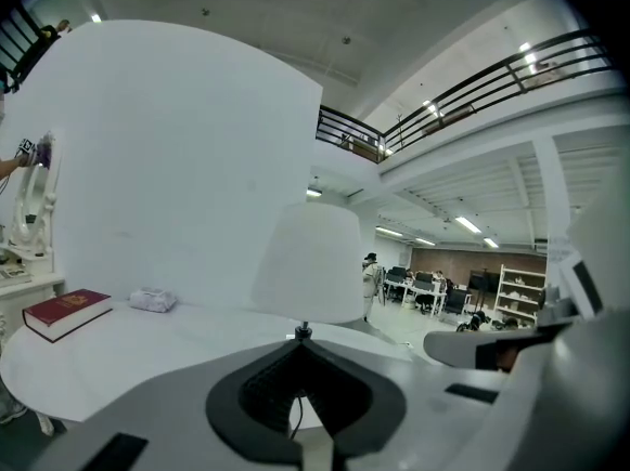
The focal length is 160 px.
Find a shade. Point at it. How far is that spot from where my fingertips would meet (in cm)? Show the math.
Where the fingertips would meet: at (305, 335), depth ~ 11.0 cm
Shade: at (306, 264), depth ~ 23.6 cm
Ahead = object depth - fingertip depth = 23.6 - 11.0 = 12.6 cm
Right of the fingertips ~ 0.9 cm
Down from the fingertips ~ -4.7 cm
Distance = sqrt(ahead**2 + right**2 + down**2) = sqrt(12.6**2 + 0.9**2 + (-4.7)**2) = 13.5 cm
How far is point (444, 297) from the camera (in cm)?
408.2
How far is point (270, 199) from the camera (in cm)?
68.8
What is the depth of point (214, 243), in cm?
63.7
